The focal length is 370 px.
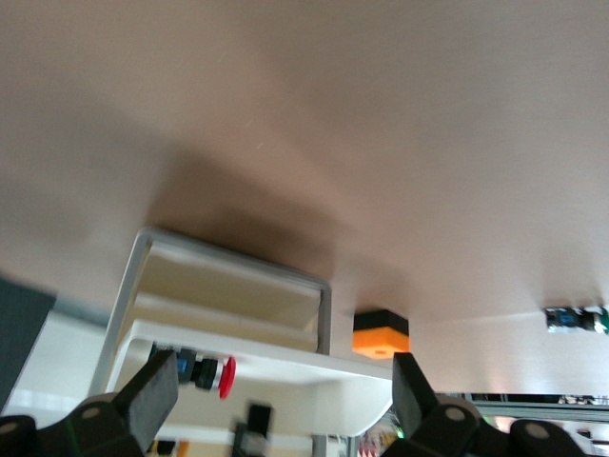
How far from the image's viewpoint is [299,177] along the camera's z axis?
0.352m

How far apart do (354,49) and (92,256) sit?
520 mm

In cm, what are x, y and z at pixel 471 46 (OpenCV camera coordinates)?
(10.0, -11.4, 22.3)

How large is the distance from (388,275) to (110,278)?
48.1 cm

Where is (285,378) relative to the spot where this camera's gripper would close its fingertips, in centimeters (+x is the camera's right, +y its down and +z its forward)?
(-1.7, 12.0, 29.7)

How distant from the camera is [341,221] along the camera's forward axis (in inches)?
16.16

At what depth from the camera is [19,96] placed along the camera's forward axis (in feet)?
0.980

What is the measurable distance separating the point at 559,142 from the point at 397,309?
1.347 ft

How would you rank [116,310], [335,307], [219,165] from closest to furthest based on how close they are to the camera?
1. [219,165]
2. [116,310]
3. [335,307]

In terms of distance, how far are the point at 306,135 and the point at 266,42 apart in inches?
3.30

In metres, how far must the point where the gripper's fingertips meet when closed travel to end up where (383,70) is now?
0.197

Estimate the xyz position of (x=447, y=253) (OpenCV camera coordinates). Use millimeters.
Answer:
(171, 26, 450)

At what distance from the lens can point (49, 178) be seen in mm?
397

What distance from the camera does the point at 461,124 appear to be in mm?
276

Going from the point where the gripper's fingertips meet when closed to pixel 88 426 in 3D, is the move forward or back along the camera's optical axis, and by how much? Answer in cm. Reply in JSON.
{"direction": "back", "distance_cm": 6.6}

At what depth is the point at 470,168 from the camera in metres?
0.316

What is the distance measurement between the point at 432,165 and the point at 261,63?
0.165 m

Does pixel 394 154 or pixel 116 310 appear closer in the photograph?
pixel 394 154

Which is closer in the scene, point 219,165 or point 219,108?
point 219,108

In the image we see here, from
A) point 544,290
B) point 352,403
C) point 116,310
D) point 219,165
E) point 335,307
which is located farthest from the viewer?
point 335,307

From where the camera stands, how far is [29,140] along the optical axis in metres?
0.344

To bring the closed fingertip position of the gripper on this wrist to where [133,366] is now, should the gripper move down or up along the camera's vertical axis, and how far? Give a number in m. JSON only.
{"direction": "down", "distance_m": 0.083}

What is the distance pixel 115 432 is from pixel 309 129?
250mm

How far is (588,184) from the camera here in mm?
316

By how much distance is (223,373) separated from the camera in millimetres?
383

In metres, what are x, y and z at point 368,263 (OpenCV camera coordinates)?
(0.082, 0.041, 0.493)

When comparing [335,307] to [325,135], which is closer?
[325,135]
